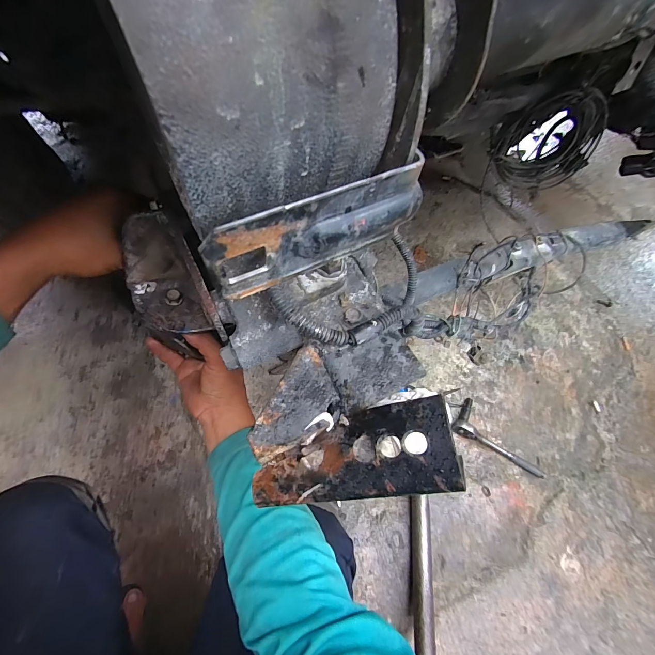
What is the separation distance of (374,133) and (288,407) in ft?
0.544

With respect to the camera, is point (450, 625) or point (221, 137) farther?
point (450, 625)

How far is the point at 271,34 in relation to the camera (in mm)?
92

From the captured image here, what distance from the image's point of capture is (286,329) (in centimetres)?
25.6

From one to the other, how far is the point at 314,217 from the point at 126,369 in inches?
31.45

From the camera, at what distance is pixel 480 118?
45.6 cm

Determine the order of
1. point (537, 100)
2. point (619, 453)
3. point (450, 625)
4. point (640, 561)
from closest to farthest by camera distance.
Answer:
point (537, 100)
point (450, 625)
point (640, 561)
point (619, 453)

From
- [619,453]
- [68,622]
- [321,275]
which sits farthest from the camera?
[619,453]

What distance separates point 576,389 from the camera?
78.5cm

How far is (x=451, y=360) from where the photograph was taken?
30.92 inches

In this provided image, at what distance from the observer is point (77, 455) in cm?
67.9

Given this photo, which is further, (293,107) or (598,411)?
(598,411)

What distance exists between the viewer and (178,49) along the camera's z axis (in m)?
0.085

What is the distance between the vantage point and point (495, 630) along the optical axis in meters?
0.602

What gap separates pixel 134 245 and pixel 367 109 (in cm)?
26.6

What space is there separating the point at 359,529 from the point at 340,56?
69.6 cm

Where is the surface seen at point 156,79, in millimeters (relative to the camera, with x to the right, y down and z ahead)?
(-44, -64, 86)

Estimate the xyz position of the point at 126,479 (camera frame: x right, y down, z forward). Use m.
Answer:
(-0.398, 0.302, 0.665)

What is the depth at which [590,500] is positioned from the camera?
71.1cm

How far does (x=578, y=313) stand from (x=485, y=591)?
680 mm

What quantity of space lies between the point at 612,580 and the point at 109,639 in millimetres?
851

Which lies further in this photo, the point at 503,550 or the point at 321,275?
the point at 503,550

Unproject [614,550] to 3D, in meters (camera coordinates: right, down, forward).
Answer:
(0.577, 0.447, 0.673)
